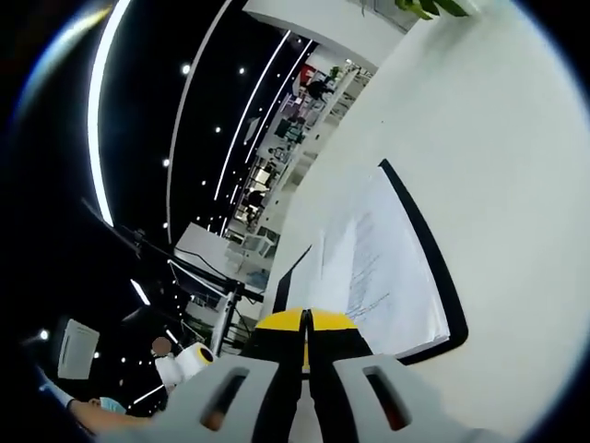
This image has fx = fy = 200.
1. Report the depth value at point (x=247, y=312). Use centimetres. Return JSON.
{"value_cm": 192.6}
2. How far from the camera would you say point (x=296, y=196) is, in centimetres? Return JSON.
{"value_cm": 111.5}
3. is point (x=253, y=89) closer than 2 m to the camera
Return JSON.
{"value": false}
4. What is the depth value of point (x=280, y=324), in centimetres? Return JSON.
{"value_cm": 8.7}
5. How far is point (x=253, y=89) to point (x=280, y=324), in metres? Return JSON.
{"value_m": 5.458}
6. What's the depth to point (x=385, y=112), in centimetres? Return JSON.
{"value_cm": 41.1}
